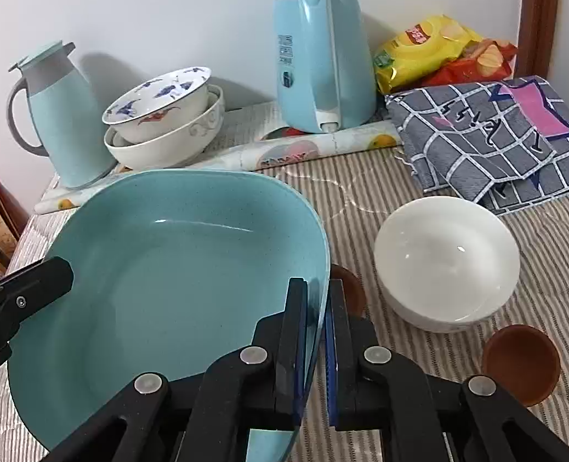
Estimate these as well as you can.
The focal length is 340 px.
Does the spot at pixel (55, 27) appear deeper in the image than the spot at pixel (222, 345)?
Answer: Yep
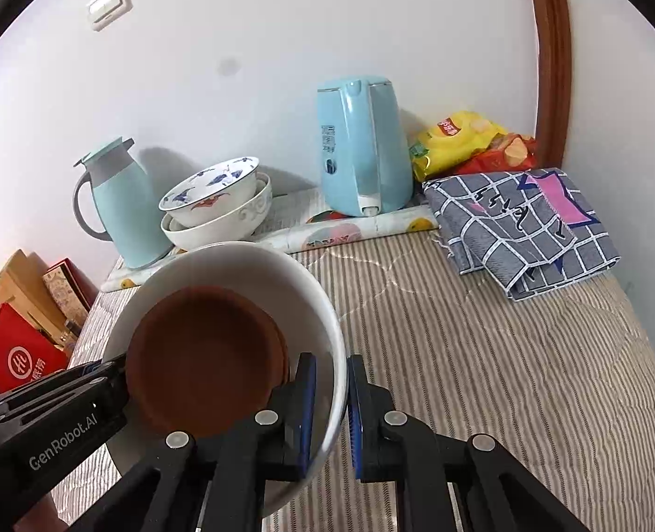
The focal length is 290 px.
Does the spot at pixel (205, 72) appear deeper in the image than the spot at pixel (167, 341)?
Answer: Yep
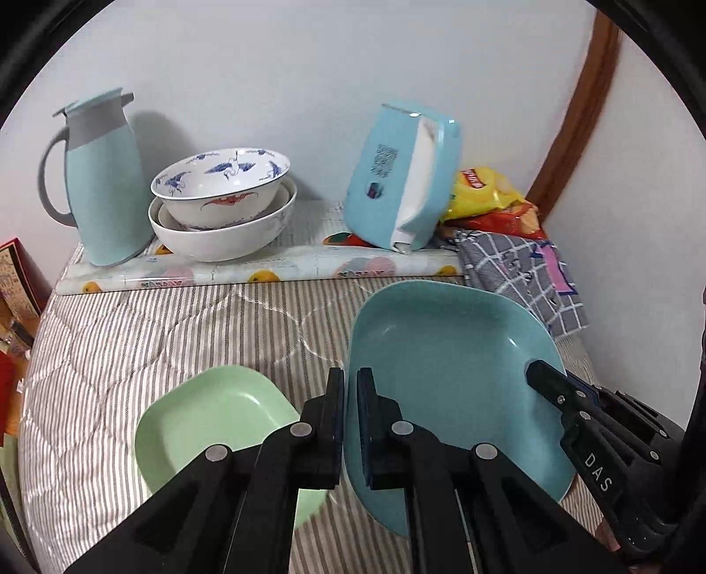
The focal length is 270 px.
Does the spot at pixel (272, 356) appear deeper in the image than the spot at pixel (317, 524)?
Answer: Yep
